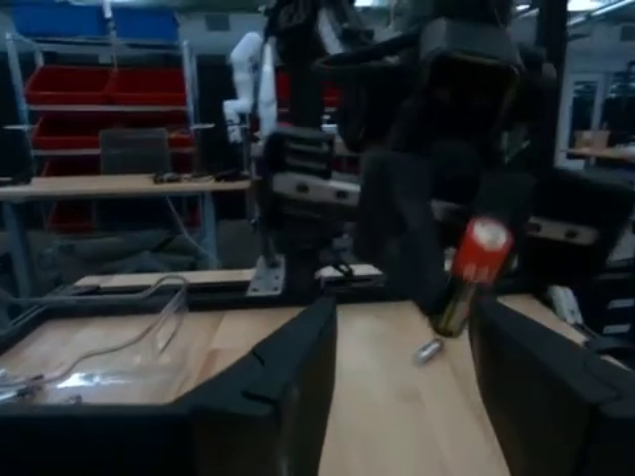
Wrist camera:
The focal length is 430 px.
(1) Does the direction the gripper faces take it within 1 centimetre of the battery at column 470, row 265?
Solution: no
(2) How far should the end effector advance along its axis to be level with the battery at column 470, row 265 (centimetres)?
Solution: around 4.8 centimetres
